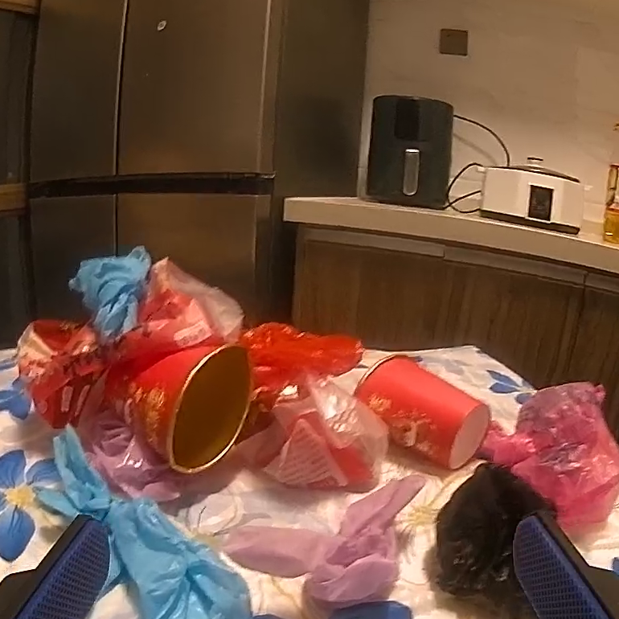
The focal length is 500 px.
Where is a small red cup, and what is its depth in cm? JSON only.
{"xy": [424, 414], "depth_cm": 33.4}
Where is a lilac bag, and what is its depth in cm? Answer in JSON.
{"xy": [352, 551], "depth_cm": 21.5}
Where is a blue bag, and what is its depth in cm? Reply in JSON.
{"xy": [167, 583], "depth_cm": 20.0}
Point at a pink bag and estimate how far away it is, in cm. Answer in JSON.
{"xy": [561, 454], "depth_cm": 29.7}
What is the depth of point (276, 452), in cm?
31.1
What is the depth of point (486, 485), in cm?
22.4
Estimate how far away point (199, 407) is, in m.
0.312
